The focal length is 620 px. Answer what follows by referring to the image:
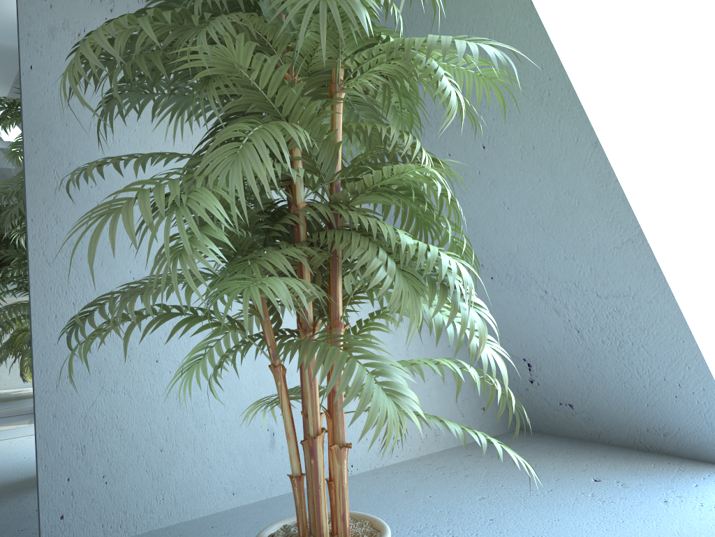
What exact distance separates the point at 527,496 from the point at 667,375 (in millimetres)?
689

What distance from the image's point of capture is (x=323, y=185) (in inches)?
49.6

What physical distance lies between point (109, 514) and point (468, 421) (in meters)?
1.67

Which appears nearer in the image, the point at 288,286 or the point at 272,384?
the point at 288,286

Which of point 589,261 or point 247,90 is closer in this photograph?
point 247,90

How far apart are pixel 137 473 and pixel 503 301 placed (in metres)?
1.56

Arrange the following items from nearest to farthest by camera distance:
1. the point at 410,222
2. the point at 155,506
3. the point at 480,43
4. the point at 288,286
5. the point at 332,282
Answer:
the point at 480,43, the point at 288,286, the point at 332,282, the point at 410,222, the point at 155,506

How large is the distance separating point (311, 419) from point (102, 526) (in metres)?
1.19

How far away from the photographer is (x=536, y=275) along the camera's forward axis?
2.40m

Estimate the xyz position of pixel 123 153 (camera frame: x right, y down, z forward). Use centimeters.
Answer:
(-81, -39, 213)

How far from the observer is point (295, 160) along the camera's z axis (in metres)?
1.21

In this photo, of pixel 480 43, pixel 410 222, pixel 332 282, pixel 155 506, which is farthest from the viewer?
pixel 155 506

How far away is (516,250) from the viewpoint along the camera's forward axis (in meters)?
2.38

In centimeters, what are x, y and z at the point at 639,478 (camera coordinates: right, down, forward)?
(105, 78, 231)

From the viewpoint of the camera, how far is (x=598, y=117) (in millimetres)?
1856

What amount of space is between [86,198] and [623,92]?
5.79ft

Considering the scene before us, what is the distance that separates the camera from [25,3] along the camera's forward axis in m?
1.98

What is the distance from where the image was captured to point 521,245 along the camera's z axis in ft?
7.68

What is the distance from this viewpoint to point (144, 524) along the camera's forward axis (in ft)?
6.83

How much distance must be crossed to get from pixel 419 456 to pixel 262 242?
1802 millimetres

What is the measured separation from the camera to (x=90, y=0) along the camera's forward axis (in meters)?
2.10

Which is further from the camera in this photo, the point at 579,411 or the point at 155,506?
the point at 579,411

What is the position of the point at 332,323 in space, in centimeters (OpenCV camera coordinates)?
(-5, 11, 127)
